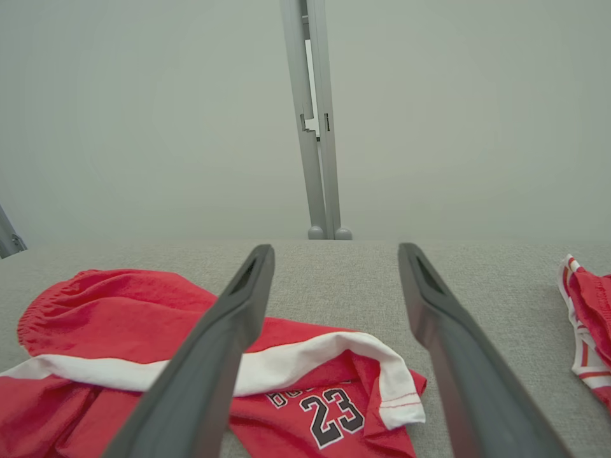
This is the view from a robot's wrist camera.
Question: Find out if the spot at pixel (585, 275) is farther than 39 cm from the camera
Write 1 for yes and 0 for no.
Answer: 0

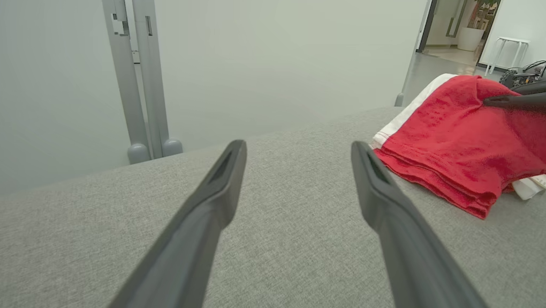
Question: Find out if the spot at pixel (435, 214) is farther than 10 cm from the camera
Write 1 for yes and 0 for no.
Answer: 1

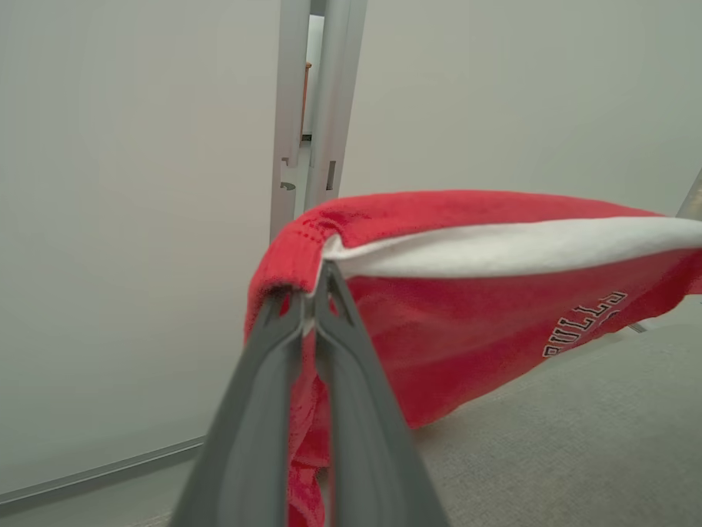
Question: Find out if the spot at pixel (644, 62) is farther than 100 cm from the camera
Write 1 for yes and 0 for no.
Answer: 0

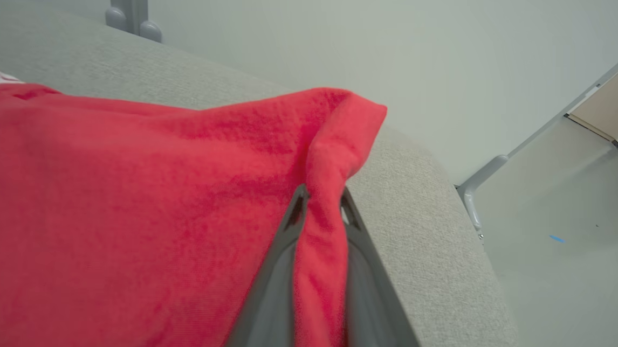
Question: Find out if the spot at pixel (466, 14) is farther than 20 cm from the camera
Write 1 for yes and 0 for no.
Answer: 1

